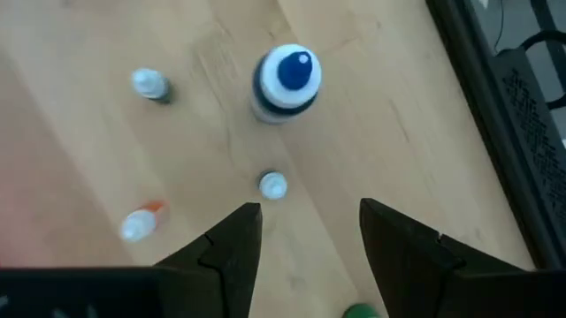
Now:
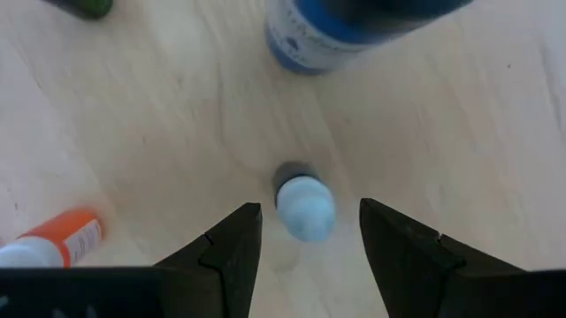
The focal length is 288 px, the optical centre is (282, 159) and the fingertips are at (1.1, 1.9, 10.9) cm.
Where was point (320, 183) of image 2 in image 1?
[282, 175]
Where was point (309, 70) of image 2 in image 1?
[274, 123]
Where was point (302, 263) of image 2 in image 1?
[278, 226]
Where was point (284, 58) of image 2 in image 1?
[261, 120]
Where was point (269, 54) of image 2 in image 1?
[253, 117]
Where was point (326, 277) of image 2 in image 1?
[293, 235]
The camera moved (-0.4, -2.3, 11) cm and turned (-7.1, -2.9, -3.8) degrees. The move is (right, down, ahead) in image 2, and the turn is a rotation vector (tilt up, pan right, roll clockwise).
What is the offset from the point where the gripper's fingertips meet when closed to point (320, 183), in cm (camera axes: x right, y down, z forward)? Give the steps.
Same point in image 1: (282, 175)
Lens distortion: small
Corrected for the turn = (282, 175) rotated by (7.1, 2.9, 3.8) degrees = (297, 140)
Disparity in y = 140 - 183 = -43 px
Pixels from centre = 140 - 159 = -19 px
Depth = (focal length * move down - pixels from centre * move ahead) / disparity = (288 * (-2.3) - (-19) * 11) / (-43) = (-662.4 - (-209)) / (-43) = -453.4 / (-43) = 10.5 cm
Right of the camera = (x - centre x) * depth / focal length = (320 - 282) * 10.5 / 288 = 1.4 cm
Down from the camera = (y - centre y) * depth / focal length = (183 - 159) * 10.5 / 288 = 0.9 cm
From the fingertips = (right, down, depth) - fingertips = (1.4, 0.9, 10.5) - (1.1, 1.9, 10.9) = (0.3, -1.0, -0.4) cm
Between the fingers? maybe
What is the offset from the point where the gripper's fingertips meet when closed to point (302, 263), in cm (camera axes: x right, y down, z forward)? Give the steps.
Same point in image 1: (278, 226)
Lens distortion: small
Corrected for the turn = (278, 226) rotated by (7.1, 2.9, 3.8) degrees = (289, 189)
Disparity in y = 189 - 263 = -74 px
Pixels from centre = 189 - 159 = 30 px
Depth = (focal length * move down - pixels from centre * move ahead) / disparity = (288 * (-2.3) - 30 * 11) / (-74) = (-662.4 - 330) / (-74) = -992.4 / (-74) = 13.4 cm
Right of the camera = (x - centre x) * depth / focal length = (302 - 282) * 13.4 / 288 = 0.9 cm
Down from the camera = (y - centre y) * depth / focal length = (263 - 159) * 13.4 / 288 = 4.8 cm
From the fingertips = (right, down, depth) - fingertips = (0.9, 4.8, 13.4) - (1.1, 1.9, 10.9) = (-0.2, 2.9, 2.5) cm
Between the fingers? no
